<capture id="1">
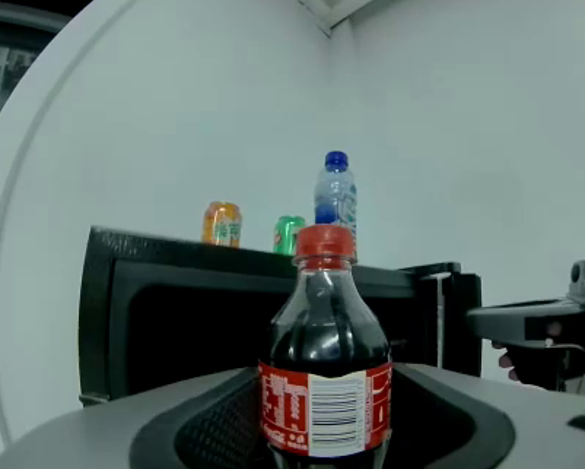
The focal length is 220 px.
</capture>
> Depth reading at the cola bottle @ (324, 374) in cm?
7.8 cm, roughly.
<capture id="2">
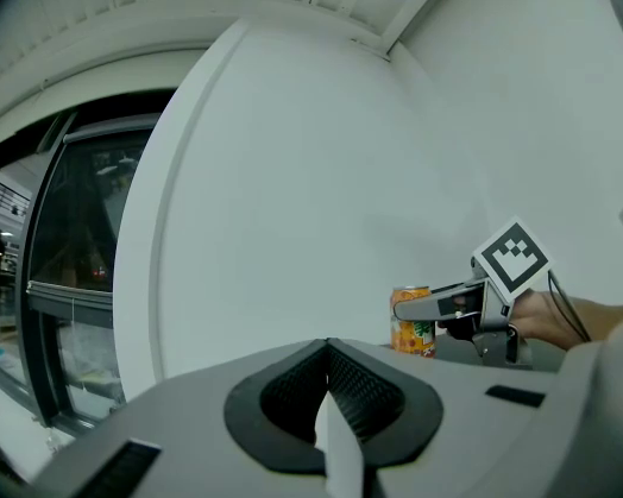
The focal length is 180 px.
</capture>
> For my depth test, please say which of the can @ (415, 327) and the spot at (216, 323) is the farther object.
The spot at (216, 323) is the more distant one.
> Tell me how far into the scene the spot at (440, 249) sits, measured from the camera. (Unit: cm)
Close to 54.5 cm.
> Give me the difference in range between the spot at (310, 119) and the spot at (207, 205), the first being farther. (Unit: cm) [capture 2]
12.6 cm, approximately.
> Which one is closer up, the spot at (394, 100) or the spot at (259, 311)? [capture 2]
The spot at (259, 311) is the nearer one.
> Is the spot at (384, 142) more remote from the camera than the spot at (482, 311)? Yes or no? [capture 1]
yes
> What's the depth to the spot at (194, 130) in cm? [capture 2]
Estimated at 39.6 cm.
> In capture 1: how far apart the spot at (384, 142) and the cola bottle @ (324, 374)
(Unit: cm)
Roughly 90.1 cm in a straight line.
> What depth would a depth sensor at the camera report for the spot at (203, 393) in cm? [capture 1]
Looks like 7.2 cm.
